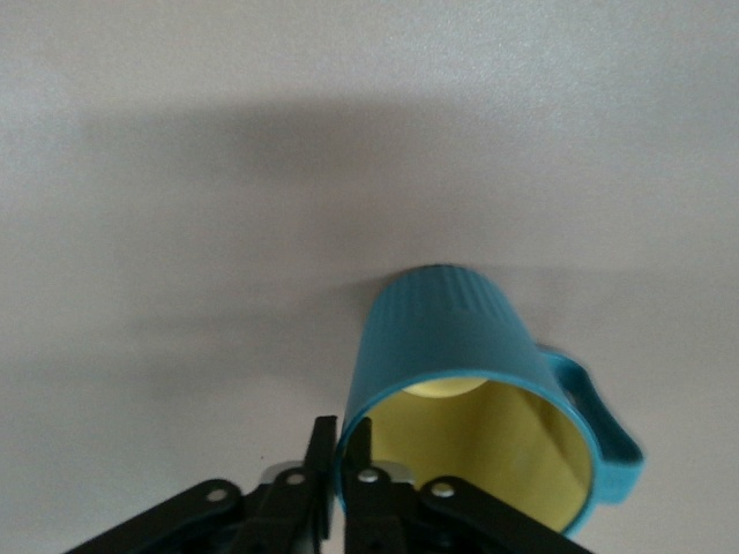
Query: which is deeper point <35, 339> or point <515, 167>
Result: point <35, 339>
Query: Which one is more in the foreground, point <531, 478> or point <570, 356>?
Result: point <531, 478>
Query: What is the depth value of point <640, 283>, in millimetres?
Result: approximately 204 millimetres
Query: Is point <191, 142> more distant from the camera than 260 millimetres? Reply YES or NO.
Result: NO
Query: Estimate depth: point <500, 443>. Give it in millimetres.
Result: approximately 188 millimetres
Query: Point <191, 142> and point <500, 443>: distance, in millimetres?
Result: approximately 184 millimetres
